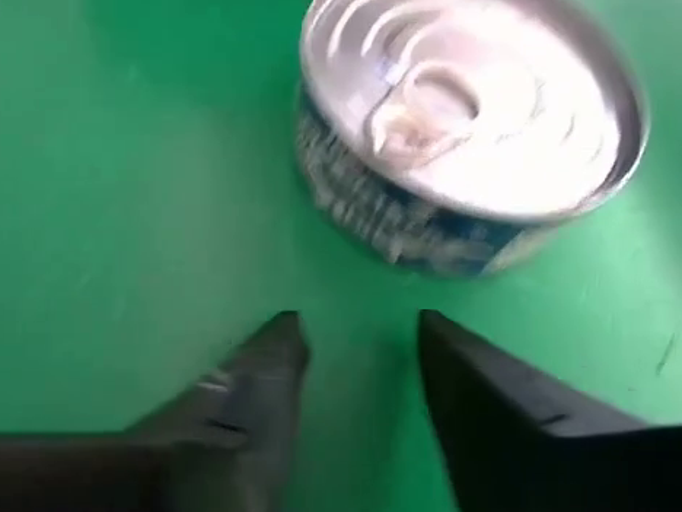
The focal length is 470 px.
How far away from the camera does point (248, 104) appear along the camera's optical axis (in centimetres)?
13.4

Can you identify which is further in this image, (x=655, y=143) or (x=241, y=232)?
(x=655, y=143)

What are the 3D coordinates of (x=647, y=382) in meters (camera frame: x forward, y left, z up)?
(0.119, -0.076, -0.031)

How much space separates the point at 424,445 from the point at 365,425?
0.045ft

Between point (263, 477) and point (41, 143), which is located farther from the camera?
point (41, 143)

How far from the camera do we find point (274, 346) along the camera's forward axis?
83 mm

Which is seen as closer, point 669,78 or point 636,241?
point 636,241

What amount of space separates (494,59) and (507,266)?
50 millimetres

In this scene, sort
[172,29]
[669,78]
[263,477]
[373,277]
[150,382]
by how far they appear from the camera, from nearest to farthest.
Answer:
[263,477] < [150,382] < [373,277] < [172,29] < [669,78]

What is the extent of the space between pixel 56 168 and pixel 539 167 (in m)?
0.11

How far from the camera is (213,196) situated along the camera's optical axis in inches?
4.65

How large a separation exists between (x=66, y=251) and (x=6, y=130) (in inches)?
1.55

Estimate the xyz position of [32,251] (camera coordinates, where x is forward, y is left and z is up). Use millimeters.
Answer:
(103, 69, 1)

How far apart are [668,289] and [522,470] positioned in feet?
0.32

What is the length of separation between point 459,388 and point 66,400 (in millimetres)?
76

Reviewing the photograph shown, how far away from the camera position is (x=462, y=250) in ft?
0.36

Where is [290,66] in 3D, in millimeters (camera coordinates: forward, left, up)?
(143, 15, 58)

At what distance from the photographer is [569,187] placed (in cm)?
10.3

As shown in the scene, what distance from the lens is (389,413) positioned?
0.10m

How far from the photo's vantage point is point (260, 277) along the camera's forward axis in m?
0.11

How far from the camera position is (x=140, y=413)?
9.3cm

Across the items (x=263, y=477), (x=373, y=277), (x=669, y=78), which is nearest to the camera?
(x=263, y=477)

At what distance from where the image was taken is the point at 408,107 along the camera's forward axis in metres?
0.10
